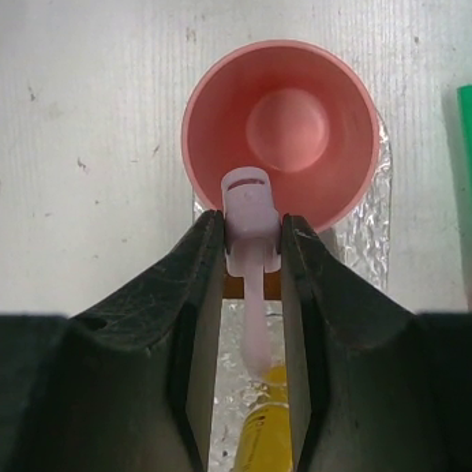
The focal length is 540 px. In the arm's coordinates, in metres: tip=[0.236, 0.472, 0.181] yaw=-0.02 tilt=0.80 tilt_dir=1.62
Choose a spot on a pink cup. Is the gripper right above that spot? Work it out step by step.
Pink cup: at (281, 108)
Spot straight below the gripper: (251, 228)
Gap right in the picture ≈ 0.002 m
Gap up in the picture ≈ 0.038 m
Picture right, in the arm's axes = (cos(yaw), sin(yaw)) = (cos(-0.02), sin(-0.02)) = (1.000, -0.020)
Picture up, in the arm's axes = (-sin(yaw), cos(yaw)) = (0.020, 1.000)
Move = gap right · picture right + gap up · picture up = 0.002 · (1.000, -0.020) + 0.038 · (0.020, 1.000) = (0.003, 0.038) m
Target = tip + move = (0.236, 0.472) + (0.003, 0.038) = (0.239, 0.510) m
Length of the move = √(0.003² + 0.038²) = 0.038 m
Lined up (within 0.02 m)? 0.038 ≥ 0.02, so no
